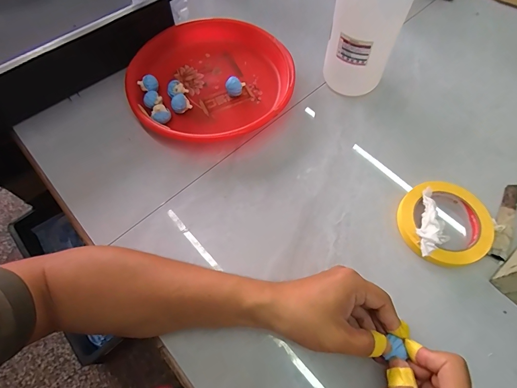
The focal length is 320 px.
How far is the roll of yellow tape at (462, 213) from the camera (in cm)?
40.3
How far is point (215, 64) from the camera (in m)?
0.49
